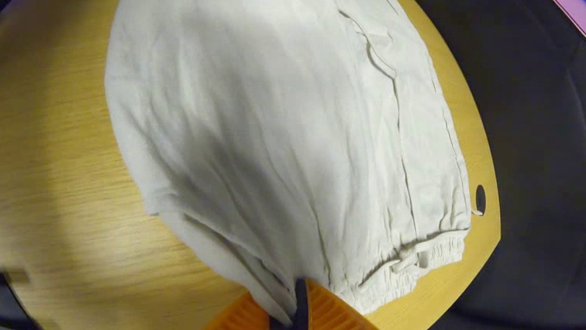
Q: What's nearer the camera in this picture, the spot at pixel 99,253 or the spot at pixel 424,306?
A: spot at pixel 99,253
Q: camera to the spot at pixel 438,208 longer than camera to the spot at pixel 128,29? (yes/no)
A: Yes.
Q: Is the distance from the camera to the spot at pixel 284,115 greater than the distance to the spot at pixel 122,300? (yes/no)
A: Yes.
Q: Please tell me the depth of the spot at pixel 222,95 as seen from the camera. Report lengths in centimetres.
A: 12.8
